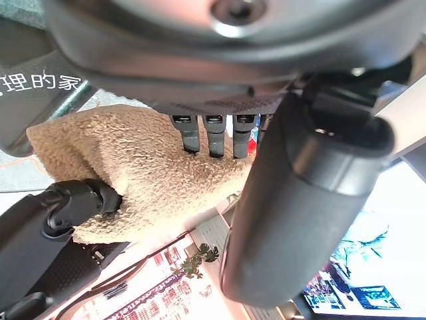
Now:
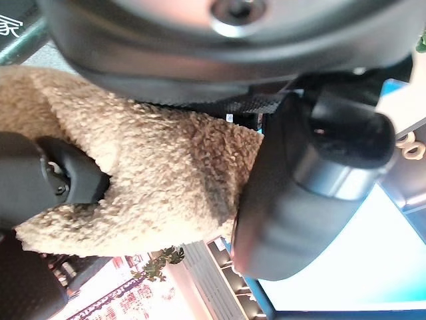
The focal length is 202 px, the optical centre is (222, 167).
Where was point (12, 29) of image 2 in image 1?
[73, 84]
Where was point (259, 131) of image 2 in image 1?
hidden
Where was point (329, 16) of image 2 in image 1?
on the gripper
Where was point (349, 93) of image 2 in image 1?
on the gripper
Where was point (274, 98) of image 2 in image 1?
on the gripper
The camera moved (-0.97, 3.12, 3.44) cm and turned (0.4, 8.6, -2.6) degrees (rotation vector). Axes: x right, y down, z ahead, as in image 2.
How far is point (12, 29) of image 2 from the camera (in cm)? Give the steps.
Same point in image 1: (73, 84)
Lens distortion: too large to triangulate
Depth: about 22.6 cm
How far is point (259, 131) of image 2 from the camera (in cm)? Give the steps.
Same point in image 1: hidden, so can't triangulate
Depth: about 10.4 cm
